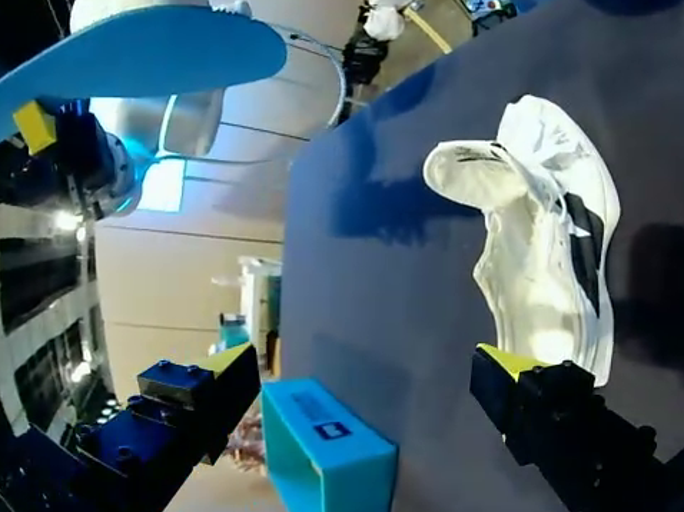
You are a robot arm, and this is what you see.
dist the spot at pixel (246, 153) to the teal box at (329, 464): 2.11 m
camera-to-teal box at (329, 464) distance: 0.38 m
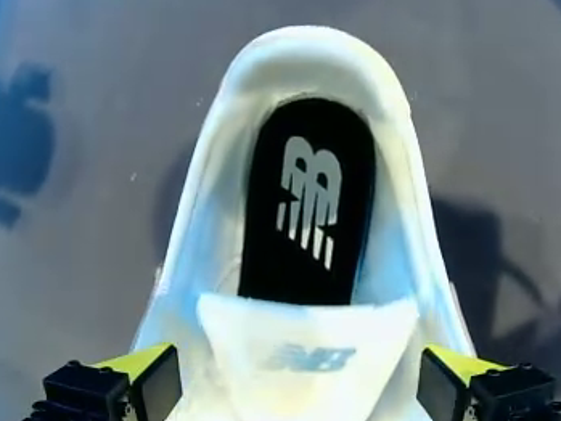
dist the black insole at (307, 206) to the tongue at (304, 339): 0.07 m
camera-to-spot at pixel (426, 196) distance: 0.11 m
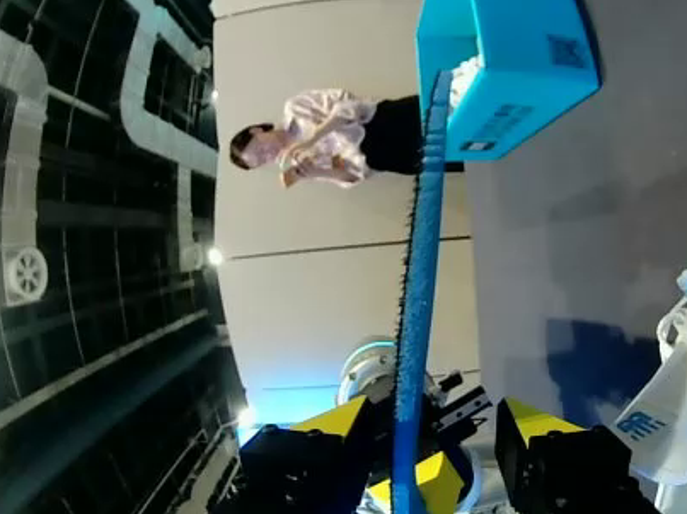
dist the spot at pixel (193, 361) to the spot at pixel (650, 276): 6.25 m
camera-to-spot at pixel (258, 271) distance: 1.96 m
